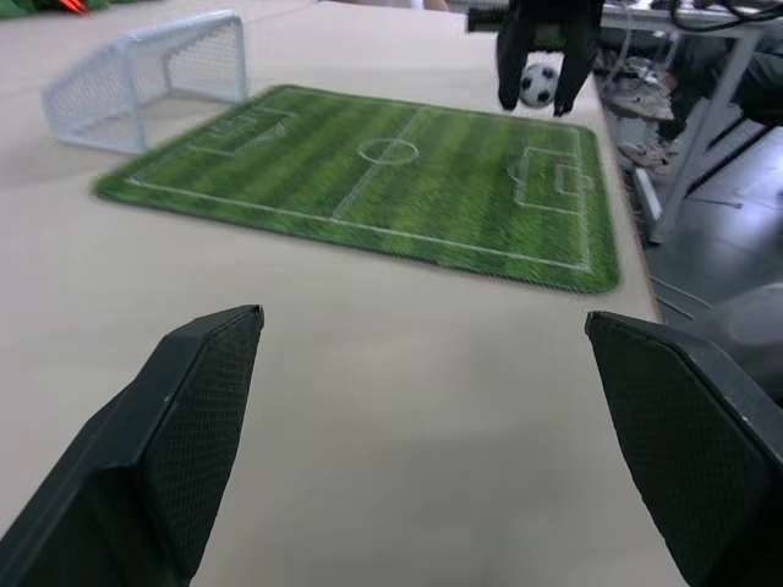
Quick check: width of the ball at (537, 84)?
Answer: 20 mm
